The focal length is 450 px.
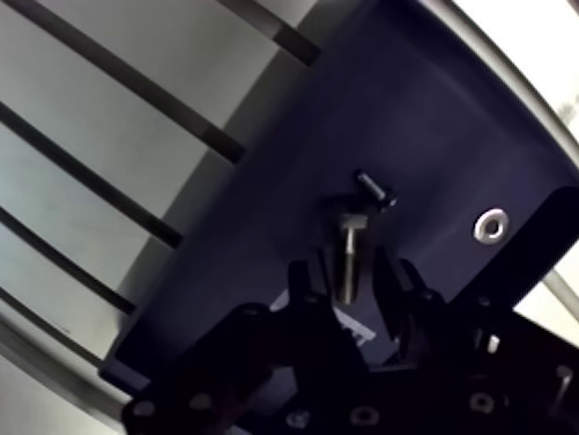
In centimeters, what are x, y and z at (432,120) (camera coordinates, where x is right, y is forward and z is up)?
(5.6, 16.5, 3.8)

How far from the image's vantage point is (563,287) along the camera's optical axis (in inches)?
8.16

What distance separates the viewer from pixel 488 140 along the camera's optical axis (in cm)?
16.8

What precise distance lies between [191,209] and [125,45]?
0.249ft

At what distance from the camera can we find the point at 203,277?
0.636ft

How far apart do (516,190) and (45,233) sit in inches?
8.74

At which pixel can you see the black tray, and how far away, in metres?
[444, 115], 0.164 metres

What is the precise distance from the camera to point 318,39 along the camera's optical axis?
0.16m

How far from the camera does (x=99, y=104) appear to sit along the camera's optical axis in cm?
17.1

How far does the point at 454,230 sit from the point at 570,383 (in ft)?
0.32

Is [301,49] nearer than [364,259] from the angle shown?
Yes

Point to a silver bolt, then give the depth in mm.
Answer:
[350, 241], 171 mm

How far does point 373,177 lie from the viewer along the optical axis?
0.17m

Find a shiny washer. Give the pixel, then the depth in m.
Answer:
(492,223), 0.183 m

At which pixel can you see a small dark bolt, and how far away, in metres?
(373, 189), 0.170 metres

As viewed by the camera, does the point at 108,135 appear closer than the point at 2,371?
Yes

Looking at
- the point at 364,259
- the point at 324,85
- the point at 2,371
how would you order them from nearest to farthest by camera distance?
the point at 324,85 < the point at 364,259 < the point at 2,371

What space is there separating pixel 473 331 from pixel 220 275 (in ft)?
0.37

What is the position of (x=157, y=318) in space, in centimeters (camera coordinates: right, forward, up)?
(-6.3, 20.4, -4.9)

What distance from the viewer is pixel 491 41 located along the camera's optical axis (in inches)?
6.20

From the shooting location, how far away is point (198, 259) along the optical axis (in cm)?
19.0
